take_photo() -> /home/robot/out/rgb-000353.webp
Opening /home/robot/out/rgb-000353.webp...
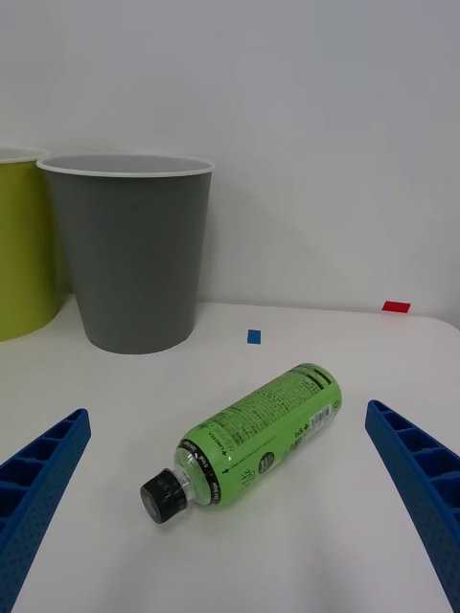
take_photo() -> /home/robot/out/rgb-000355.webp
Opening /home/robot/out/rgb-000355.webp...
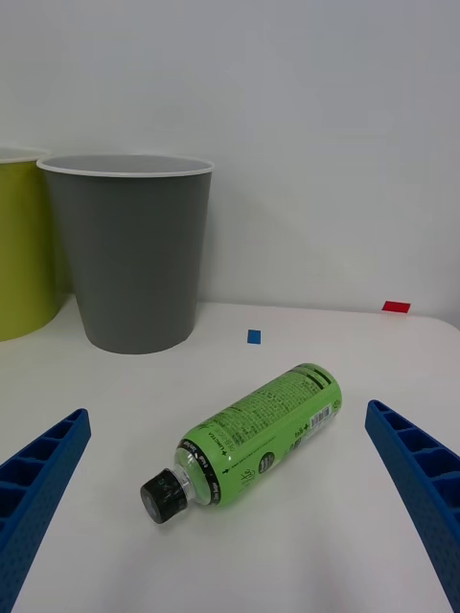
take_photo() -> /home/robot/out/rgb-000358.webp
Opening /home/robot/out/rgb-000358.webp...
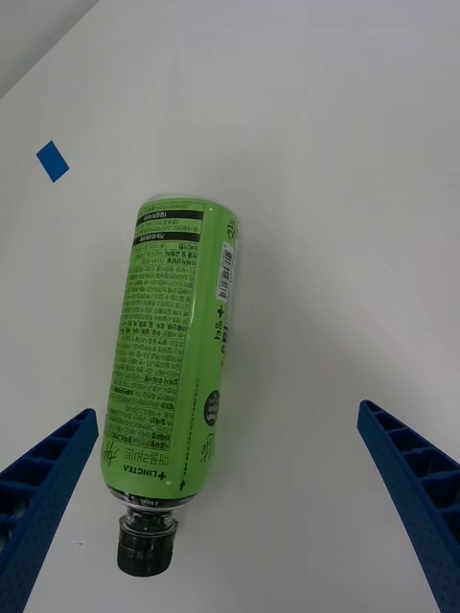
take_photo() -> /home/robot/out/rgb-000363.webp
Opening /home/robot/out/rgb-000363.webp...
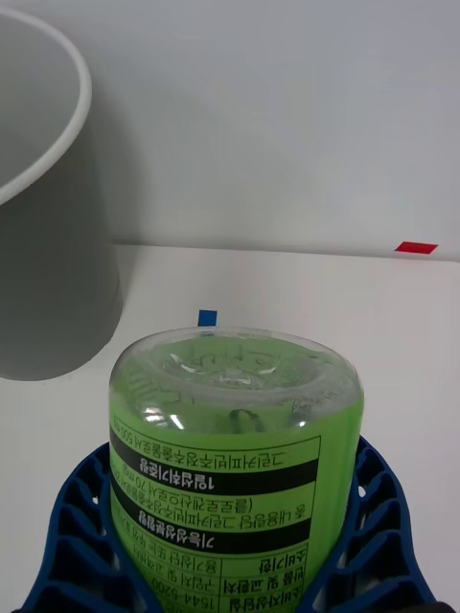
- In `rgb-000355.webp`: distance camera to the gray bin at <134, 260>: 42 centimeters
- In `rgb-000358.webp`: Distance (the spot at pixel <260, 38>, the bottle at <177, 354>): 25 centimeters
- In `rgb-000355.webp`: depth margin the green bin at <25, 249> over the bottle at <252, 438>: 18 centimeters
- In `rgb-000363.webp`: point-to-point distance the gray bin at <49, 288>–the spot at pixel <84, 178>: 8 centimeters
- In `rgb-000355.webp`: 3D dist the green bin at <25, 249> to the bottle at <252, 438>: 37 centimeters
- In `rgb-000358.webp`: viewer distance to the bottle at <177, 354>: 19 centimeters
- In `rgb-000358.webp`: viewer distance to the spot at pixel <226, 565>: 22 centimeters
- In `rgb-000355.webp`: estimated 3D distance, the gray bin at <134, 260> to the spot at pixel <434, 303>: 50 centimeters
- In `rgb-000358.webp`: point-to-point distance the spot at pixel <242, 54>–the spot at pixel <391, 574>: 36 centimeters
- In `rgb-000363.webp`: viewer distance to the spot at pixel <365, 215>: 40 centimeters
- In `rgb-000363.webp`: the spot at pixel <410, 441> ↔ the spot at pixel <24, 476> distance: 35 centimeters
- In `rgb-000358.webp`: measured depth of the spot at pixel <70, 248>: 30 centimeters
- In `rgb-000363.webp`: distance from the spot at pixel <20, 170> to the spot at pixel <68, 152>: 17 centimeters
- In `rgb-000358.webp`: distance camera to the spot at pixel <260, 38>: 29 centimeters
